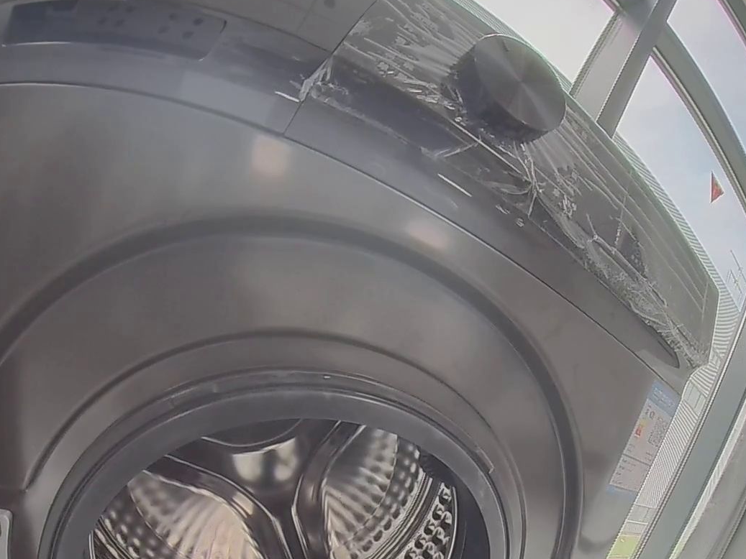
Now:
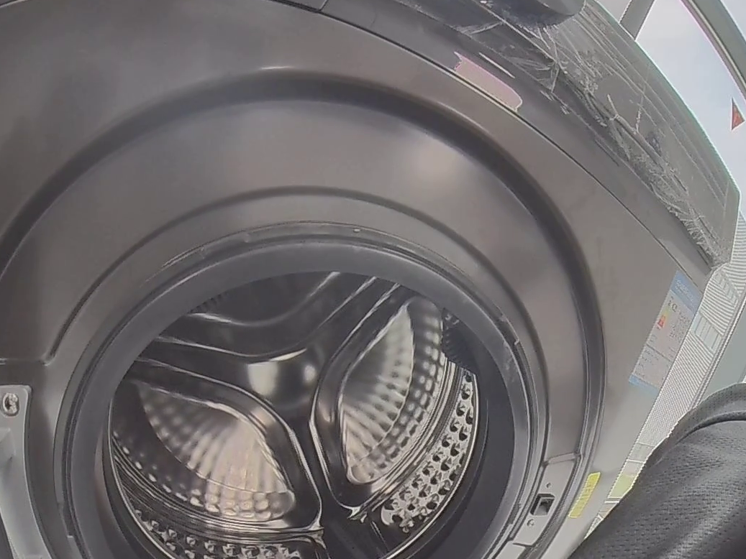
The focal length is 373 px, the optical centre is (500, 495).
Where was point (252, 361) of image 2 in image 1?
[236, 450]
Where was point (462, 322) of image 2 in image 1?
[435, 457]
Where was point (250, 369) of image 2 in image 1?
[234, 457]
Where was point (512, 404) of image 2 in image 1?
[487, 524]
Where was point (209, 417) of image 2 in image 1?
[192, 496]
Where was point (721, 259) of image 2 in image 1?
[699, 361]
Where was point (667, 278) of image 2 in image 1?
[644, 389]
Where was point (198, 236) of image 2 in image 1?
[169, 382]
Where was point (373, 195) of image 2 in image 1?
[344, 337]
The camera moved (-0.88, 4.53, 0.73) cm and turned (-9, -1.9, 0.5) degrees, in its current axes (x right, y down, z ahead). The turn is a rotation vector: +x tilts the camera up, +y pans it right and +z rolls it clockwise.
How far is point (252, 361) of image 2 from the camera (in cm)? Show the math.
In image 1: (236, 450)
Lens distortion: too large to triangulate
Depth by eye ~ 37.4 cm
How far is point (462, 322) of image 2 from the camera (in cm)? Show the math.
In image 1: (435, 457)
Lens distortion: too large to triangulate
Depth by eye ~ 21.0 cm
